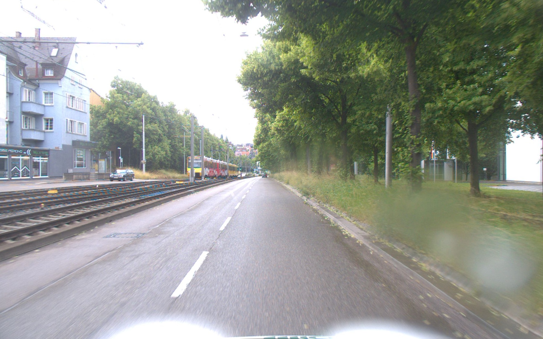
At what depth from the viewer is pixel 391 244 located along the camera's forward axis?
8686mm

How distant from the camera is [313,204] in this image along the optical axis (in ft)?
64.8

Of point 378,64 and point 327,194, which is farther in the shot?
point 327,194

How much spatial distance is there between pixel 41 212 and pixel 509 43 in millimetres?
12955

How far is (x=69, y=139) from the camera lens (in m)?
58.0

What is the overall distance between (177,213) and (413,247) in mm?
9064

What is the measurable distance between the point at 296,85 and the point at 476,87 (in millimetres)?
8710

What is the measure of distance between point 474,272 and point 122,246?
20.9ft

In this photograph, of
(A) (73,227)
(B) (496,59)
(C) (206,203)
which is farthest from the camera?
(B) (496,59)

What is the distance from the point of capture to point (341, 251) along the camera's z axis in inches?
341

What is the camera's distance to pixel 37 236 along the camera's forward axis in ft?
32.4

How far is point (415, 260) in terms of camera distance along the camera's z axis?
721 centimetres

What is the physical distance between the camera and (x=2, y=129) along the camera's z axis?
48.9 m

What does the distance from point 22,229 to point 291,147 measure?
41031 millimetres

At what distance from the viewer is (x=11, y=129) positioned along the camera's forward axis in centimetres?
5262

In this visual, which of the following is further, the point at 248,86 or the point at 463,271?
the point at 248,86

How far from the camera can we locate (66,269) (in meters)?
6.78

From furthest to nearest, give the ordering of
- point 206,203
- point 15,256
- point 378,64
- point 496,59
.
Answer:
point 496,59 → point 206,203 → point 378,64 → point 15,256

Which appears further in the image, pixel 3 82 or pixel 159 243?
pixel 3 82

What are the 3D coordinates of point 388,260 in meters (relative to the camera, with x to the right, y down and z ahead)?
(1.93, 1.54, 7.86)

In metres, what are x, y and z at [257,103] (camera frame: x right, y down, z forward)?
(-0.99, -3.14, 23.93)

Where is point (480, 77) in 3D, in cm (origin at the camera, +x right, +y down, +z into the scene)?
(860, -359, 1923)

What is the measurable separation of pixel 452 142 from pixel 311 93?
46.4ft
